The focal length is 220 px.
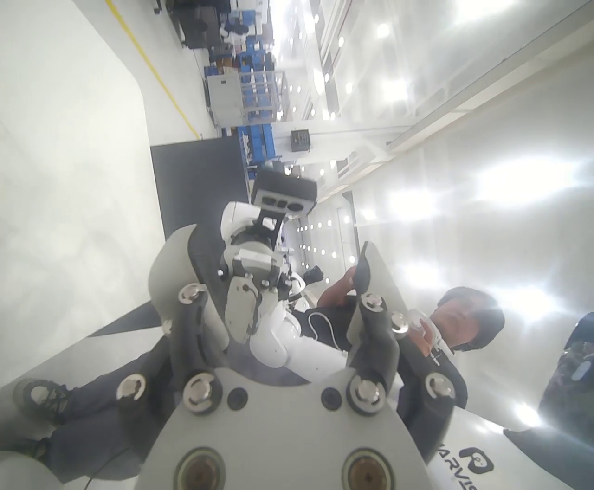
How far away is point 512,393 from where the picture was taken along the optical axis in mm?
3378

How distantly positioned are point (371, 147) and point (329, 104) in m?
1.72

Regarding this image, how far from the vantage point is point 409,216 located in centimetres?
529.9

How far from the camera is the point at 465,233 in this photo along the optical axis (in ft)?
13.23

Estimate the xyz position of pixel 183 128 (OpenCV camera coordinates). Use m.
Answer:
(-1.539, -1.702, 3.177)

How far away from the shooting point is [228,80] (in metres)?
4.93

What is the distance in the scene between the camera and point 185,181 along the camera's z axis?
885 millimetres

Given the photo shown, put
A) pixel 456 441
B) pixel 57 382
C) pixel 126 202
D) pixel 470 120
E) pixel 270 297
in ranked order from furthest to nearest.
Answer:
1. pixel 470 120
2. pixel 57 382
3. pixel 126 202
4. pixel 456 441
5. pixel 270 297

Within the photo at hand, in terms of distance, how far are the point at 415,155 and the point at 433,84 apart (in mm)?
1432

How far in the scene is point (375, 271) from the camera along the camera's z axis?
0.11 m

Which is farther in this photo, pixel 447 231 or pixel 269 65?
pixel 269 65

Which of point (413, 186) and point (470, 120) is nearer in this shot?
point (470, 120)

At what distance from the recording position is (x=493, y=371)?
146.45 inches

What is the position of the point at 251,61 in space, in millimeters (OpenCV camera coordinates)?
(-932, -4527, 5314)

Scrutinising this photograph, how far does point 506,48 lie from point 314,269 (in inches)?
155.72

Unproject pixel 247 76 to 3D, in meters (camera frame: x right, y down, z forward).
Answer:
(-0.990, -3.980, 5.120)

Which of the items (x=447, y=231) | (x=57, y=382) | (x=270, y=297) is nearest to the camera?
(x=270, y=297)

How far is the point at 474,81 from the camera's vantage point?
3.08 m

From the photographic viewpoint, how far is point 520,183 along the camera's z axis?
3.04 meters

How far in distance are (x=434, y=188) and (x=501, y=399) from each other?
4124 millimetres

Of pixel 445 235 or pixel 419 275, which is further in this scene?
pixel 419 275

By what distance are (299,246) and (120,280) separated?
7425 mm

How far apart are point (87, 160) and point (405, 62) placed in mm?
5957
